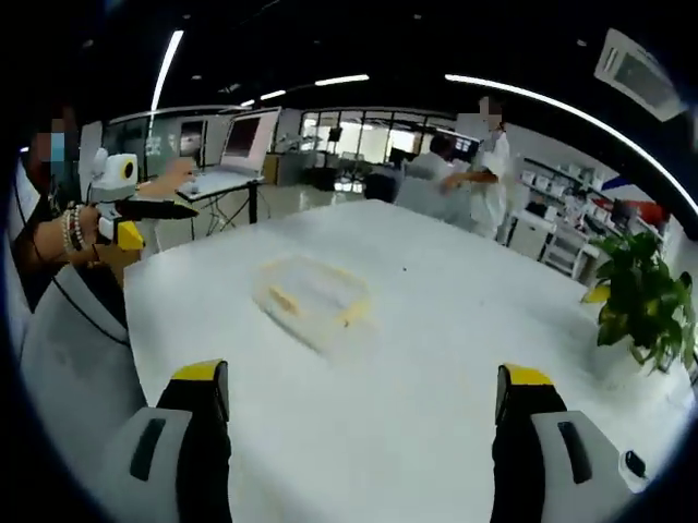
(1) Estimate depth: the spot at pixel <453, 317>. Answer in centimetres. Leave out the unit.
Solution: 42.9
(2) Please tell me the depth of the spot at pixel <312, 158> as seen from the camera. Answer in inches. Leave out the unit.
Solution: 192.0
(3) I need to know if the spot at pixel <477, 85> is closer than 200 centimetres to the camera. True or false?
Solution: False.
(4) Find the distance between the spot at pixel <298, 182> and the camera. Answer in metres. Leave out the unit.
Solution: 4.925
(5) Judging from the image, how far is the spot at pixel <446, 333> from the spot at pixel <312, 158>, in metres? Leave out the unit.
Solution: 5.322
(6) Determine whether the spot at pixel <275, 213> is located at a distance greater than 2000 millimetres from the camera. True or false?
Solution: True.
